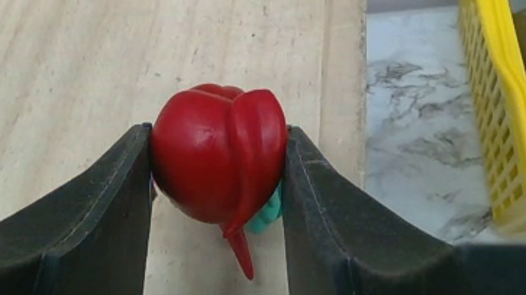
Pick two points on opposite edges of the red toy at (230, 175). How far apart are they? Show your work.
Actual span ≈ 2.9 cm
Endpoints: (152, 154), (274, 188)
Span in the image = √((274 - 152)² + (188 - 154)²) = 127 px
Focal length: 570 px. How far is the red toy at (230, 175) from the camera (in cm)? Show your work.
Distance = focal length × actual span / span in the image = 570 × 2.9 / 127 = 13.0 cm
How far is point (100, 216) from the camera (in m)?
0.09
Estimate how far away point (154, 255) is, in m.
0.17
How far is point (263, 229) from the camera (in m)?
0.16
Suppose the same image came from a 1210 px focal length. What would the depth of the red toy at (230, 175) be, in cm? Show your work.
Distance = focal length × actual span / span in the image = 1210 × 2.9 / 127 = 27.6 cm
